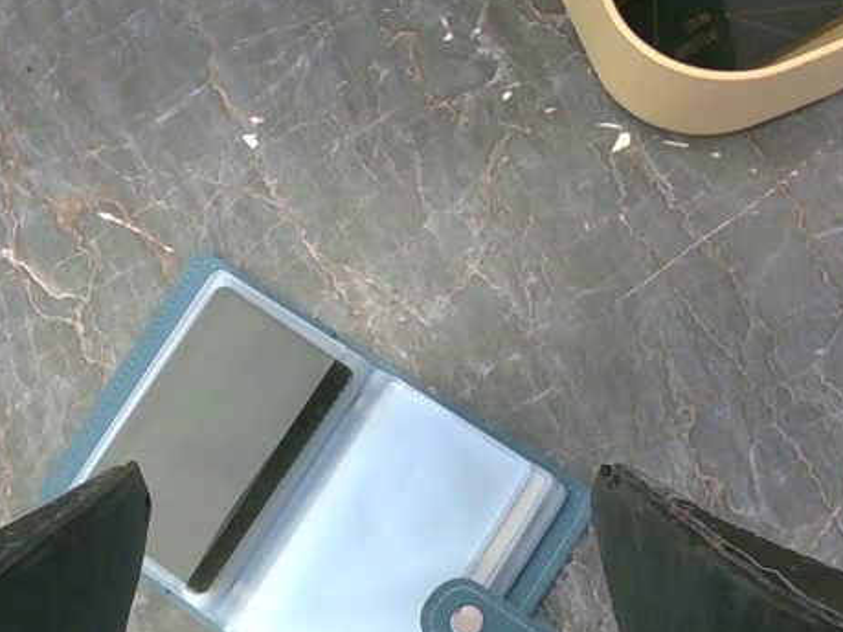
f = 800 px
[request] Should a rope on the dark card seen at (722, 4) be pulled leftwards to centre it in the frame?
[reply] yes
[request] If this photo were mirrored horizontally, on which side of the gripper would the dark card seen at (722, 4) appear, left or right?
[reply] left
